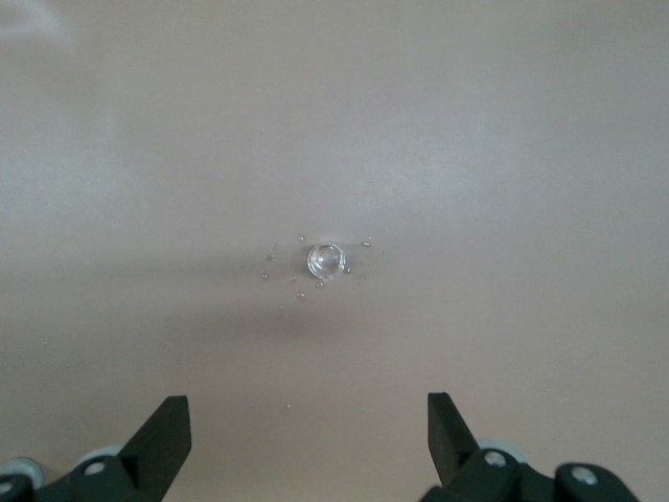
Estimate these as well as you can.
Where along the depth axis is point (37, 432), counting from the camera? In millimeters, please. approximately 653 mm
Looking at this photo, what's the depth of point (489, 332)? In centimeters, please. approximately 62.0 cm
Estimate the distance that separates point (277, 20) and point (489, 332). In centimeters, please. approximately 55.8 cm
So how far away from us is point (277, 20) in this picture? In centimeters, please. approximately 57.7 cm
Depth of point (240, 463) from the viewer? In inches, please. approximately 25.6 in
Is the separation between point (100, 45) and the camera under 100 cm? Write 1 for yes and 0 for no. 1
